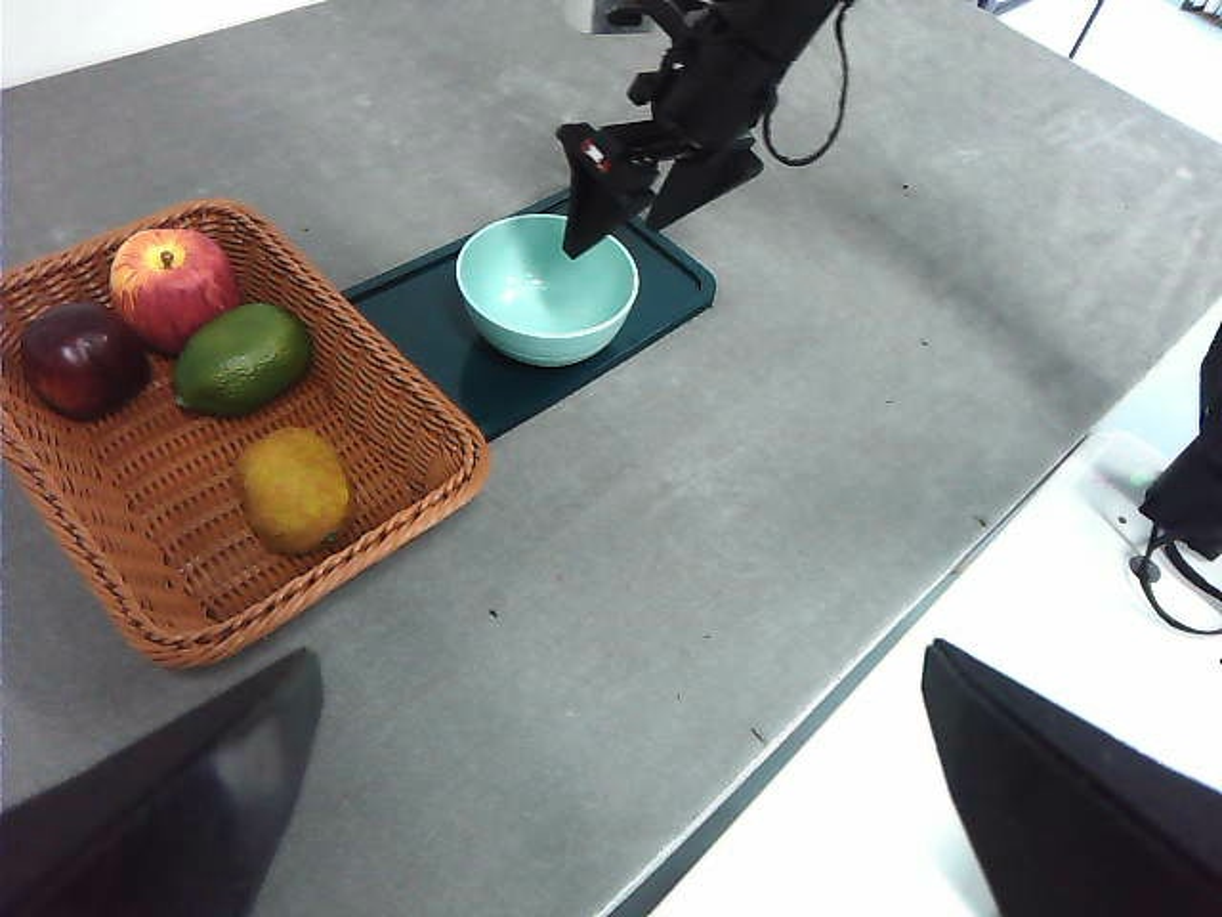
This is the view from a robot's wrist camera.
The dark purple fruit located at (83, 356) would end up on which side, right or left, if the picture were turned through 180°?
Right.
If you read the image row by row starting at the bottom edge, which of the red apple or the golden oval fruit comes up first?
The golden oval fruit.
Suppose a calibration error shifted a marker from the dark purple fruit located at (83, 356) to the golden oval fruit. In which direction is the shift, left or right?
Right.
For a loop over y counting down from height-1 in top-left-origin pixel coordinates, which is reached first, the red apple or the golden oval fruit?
The golden oval fruit.
